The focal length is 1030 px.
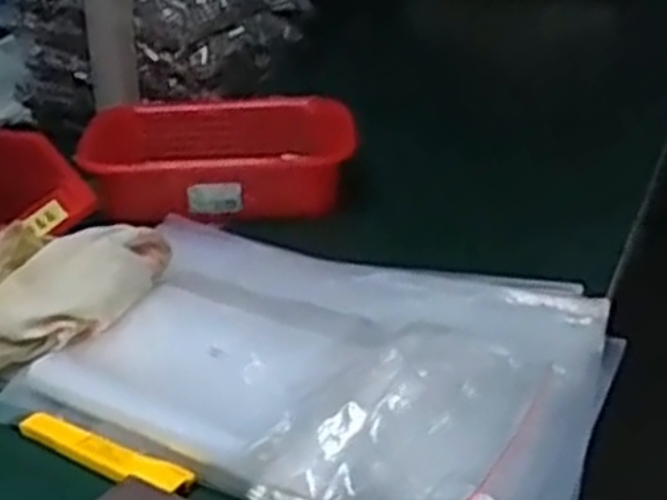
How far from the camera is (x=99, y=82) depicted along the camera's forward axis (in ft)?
2.961

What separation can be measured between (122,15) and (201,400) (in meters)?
0.446

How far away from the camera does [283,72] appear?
148.1cm

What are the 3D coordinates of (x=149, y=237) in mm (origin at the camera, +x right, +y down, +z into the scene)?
(-117, -8, 652)

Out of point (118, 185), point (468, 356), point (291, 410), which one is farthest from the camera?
point (118, 185)

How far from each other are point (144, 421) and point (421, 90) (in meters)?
1.497

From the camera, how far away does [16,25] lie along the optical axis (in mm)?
953

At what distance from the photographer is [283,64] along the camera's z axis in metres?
1.479

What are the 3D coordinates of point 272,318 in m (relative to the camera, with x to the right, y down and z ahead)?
(-0.037, 0.041, 0.620)

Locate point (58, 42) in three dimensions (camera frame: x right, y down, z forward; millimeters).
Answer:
(-251, -187, 942)

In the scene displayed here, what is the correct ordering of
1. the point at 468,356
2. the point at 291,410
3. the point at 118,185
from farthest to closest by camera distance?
1. the point at 118,185
2. the point at 468,356
3. the point at 291,410

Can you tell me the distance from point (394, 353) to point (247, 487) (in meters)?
0.110

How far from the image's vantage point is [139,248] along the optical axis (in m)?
0.647

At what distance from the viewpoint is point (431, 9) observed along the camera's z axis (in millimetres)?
1770

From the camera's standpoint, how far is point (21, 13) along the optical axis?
947mm

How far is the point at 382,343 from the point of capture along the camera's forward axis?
1.846ft

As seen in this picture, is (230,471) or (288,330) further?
(288,330)

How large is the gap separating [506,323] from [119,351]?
0.775 ft

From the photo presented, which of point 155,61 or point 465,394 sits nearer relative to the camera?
point 465,394

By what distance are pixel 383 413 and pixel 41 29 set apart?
60.7cm

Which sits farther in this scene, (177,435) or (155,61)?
(155,61)

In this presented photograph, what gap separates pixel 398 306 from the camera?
0.682m

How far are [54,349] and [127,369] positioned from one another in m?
0.052
